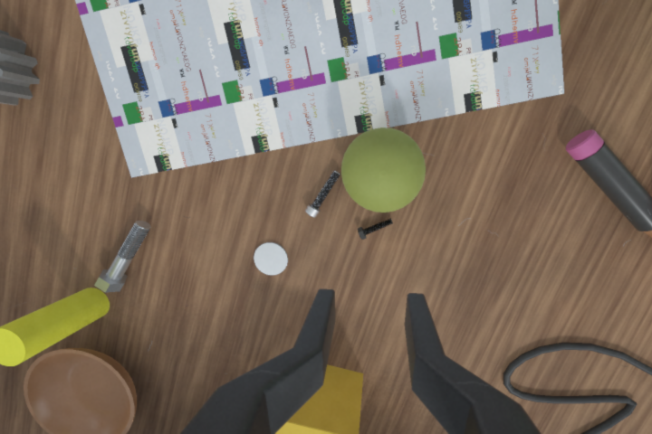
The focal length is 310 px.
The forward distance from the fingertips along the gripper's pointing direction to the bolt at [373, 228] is 11 cm.
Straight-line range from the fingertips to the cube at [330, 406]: 14 cm.
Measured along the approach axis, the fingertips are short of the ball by 8 cm.
